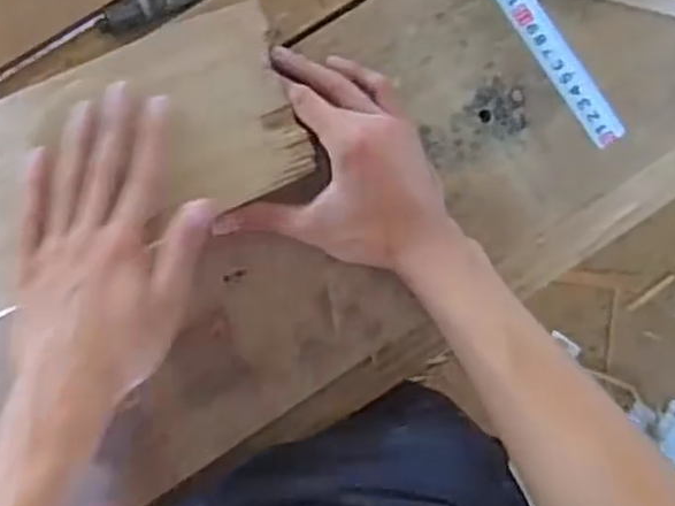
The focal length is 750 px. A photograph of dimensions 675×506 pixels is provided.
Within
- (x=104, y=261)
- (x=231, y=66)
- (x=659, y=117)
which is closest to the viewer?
(x=104, y=261)

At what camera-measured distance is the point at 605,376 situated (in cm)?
144.4

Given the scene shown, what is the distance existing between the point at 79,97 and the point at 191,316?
158mm

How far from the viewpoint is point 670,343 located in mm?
1502

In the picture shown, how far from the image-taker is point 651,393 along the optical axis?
4.910 feet

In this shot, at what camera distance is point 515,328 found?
1.499 feet

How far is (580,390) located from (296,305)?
0.178 m

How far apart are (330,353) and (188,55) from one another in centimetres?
21.9

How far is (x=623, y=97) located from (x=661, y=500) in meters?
0.263

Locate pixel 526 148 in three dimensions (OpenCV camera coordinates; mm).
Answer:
(126, -73, 531)

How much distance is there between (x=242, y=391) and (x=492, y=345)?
165mm

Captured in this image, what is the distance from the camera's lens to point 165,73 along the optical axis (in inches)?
17.49

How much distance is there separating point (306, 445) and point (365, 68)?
0.247m

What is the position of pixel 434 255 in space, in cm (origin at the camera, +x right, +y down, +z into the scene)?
(5.6, 0.0, 46.5)

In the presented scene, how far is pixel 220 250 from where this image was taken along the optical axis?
0.493m

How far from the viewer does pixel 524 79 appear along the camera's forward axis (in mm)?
526

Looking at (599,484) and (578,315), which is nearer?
(599,484)

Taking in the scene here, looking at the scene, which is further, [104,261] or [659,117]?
[659,117]

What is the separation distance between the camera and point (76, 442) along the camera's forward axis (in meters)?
0.380

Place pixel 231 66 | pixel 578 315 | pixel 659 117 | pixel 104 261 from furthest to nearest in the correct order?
pixel 578 315, pixel 659 117, pixel 231 66, pixel 104 261

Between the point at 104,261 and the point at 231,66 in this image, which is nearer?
the point at 104,261

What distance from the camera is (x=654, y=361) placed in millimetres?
1500

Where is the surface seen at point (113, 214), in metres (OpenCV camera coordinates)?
(-0.132, -0.023, 0.425)
